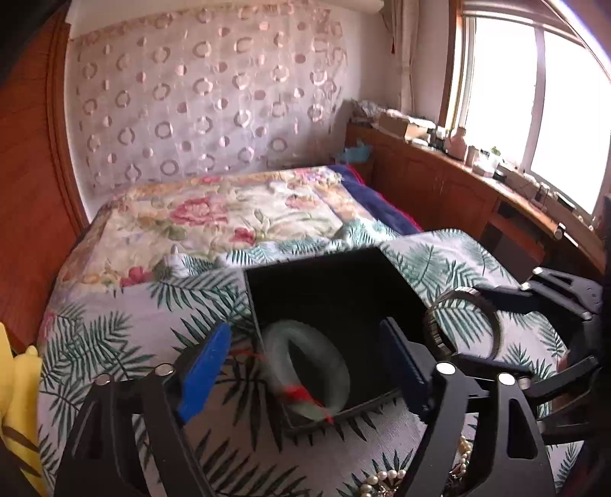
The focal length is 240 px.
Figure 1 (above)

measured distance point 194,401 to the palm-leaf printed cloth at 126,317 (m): 0.20
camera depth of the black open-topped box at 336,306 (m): 0.22
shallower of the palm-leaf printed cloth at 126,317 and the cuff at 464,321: palm-leaf printed cloth
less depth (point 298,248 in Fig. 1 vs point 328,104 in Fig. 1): point 298,248 in Fig. 1
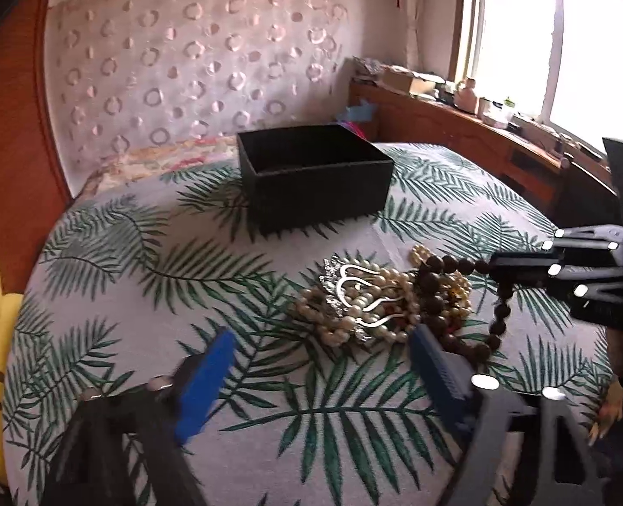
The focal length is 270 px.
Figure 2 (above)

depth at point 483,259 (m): 0.22
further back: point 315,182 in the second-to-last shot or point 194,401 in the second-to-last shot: point 315,182 in the second-to-last shot
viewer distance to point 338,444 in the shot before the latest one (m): 0.13
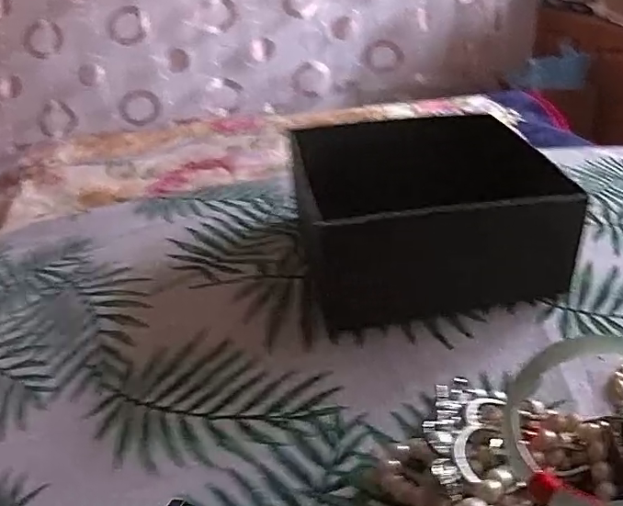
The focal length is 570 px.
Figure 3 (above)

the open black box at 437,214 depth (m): 0.23
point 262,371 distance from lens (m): 0.24
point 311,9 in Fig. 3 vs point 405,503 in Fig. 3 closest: point 405,503 in Fig. 3
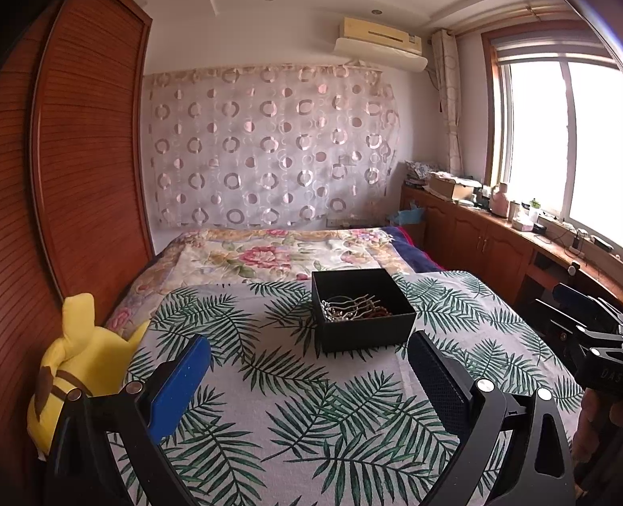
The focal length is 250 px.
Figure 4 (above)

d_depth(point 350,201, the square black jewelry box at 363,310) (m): 1.88
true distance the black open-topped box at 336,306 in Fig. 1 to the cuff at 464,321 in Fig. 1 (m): 0.16
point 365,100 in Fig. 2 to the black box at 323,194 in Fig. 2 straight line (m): 2.07
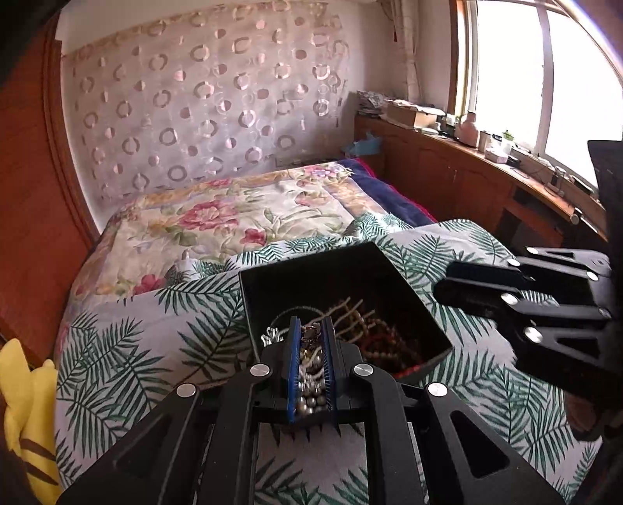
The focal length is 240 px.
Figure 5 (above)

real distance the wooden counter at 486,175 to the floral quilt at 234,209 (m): 1.30
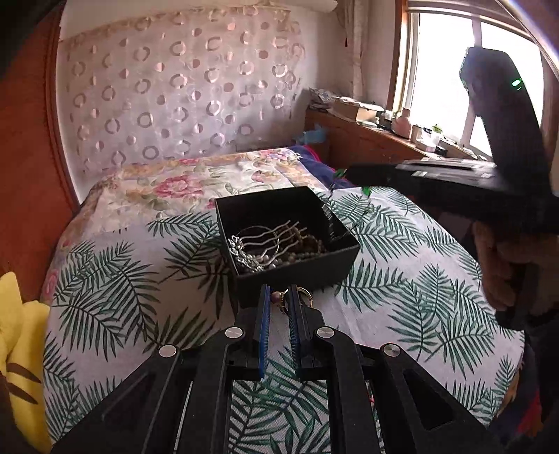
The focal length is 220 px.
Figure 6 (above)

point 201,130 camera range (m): 1.72
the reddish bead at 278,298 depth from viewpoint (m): 0.19
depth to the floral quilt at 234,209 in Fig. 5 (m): 0.97
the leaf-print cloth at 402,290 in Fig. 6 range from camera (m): 0.23
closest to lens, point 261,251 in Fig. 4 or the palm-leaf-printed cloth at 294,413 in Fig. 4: palm-leaf-printed cloth at 294,413 in Fig. 4
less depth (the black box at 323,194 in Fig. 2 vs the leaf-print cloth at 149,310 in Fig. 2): leaf-print cloth
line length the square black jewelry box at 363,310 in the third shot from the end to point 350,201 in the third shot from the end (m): 1.99
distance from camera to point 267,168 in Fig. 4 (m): 2.02
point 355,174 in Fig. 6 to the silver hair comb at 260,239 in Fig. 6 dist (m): 0.15
